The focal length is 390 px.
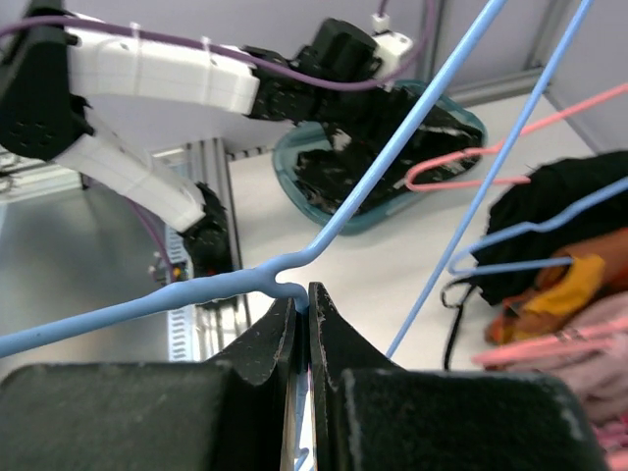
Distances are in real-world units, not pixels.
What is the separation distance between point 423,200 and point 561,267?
1.276 ft

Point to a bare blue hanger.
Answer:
(415,112)

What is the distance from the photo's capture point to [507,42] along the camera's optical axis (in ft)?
2.663

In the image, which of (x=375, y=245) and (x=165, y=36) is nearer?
(x=165, y=36)

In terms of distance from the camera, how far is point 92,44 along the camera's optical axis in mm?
340

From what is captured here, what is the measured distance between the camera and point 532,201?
0.370 metres

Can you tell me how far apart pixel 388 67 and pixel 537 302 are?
0.338 meters

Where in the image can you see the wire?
[302, 288]

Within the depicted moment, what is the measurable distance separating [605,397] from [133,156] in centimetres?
54.8

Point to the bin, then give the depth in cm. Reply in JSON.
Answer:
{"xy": [295, 167], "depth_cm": 73.5}

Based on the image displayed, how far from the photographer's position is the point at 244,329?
0.608 meters

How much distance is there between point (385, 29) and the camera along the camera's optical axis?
518mm

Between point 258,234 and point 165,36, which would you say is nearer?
point 165,36

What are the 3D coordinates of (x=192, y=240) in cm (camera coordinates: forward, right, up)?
(57.8, -18.2, -0.3)

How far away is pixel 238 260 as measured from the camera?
68.0 centimetres

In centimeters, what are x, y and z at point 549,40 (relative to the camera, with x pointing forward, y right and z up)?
(81.1, 50.4, 42.3)

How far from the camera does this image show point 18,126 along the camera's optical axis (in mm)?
349

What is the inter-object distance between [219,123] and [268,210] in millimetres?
243

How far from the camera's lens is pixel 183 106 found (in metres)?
0.768
